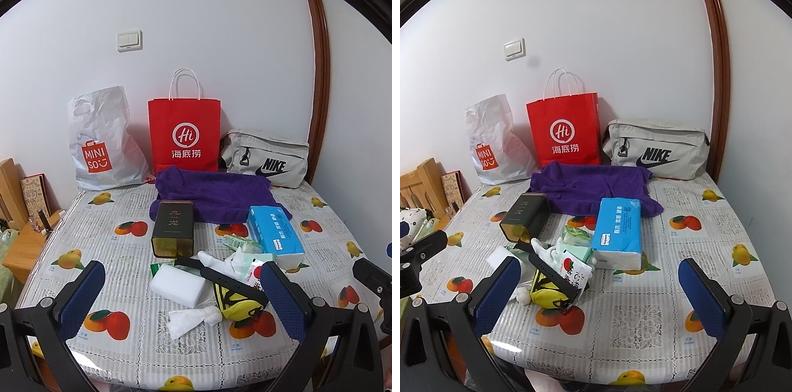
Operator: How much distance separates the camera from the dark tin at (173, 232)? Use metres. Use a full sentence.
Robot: In this image, the depth of the dark tin at (173, 232) is roughly 0.341m.
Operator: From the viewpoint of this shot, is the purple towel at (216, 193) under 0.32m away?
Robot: no
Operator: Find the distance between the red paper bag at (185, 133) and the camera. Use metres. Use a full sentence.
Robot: In this image, the depth of the red paper bag at (185, 133) is roughly 0.573m.
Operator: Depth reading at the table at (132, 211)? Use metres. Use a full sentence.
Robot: The range from the camera to the table at (132, 211) is 0.486m.
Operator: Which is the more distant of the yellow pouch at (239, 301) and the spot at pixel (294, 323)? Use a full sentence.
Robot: For the yellow pouch at (239, 301) versus the spot at pixel (294, 323), the deeper object is the yellow pouch at (239, 301).
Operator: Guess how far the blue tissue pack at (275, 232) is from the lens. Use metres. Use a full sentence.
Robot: The depth of the blue tissue pack at (275, 232) is 0.355m.
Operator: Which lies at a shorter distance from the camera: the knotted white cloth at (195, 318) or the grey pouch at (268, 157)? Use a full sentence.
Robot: Measured from the camera, the closer of the knotted white cloth at (195, 318) and the grey pouch at (268, 157) is the knotted white cloth.
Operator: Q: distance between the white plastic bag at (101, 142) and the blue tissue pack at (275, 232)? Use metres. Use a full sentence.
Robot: The real-world distance between the white plastic bag at (101, 142) and the blue tissue pack at (275, 232) is approximately 0.495m.
